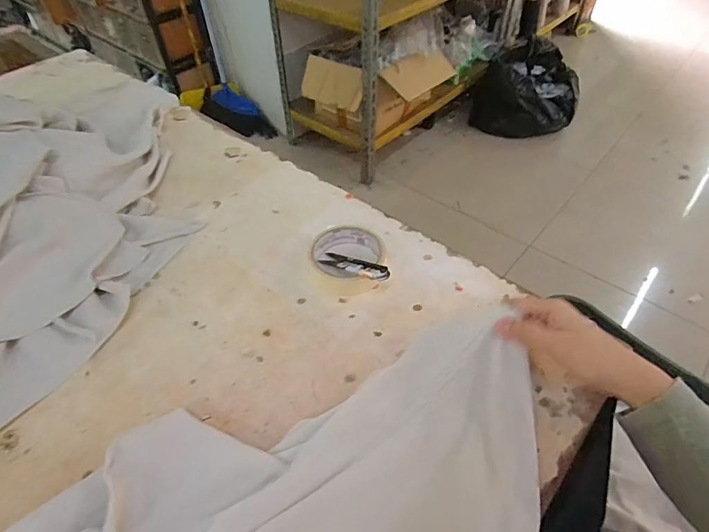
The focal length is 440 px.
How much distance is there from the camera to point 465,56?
181.7cm

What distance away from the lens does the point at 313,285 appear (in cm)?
49.7

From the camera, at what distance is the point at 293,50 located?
1618mm

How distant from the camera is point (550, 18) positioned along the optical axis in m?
2.348

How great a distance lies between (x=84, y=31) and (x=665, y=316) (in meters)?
2.726

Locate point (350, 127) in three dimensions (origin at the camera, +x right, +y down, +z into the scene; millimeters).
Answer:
(-14, -516, 1637)

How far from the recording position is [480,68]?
1.832 meters

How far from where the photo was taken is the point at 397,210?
1.645m

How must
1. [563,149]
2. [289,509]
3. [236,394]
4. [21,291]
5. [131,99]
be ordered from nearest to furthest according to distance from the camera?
[289,509] → [236,394] → [21,291] → [131,99] → [563,149]

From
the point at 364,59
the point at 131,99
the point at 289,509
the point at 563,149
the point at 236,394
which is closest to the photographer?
the point at 289,509

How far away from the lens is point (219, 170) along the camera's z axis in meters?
0.645

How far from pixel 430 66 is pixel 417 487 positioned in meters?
1.549

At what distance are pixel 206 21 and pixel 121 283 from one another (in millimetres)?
1704

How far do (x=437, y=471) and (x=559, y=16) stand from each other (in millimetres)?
2685

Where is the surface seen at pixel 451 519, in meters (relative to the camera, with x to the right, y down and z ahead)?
(0.071, 0.186, 0.322)

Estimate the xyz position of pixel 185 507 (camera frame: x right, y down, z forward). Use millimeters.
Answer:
(-128, 183, 333)

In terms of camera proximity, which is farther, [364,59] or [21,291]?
[364,59]

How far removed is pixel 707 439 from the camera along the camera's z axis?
1.025ft

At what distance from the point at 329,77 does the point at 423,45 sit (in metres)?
0.364

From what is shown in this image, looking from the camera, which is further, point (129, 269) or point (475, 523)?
point (129, 269)

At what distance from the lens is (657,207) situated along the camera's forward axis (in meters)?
1.681

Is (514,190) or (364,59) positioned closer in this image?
(364,59)

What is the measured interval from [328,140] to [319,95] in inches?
8.40
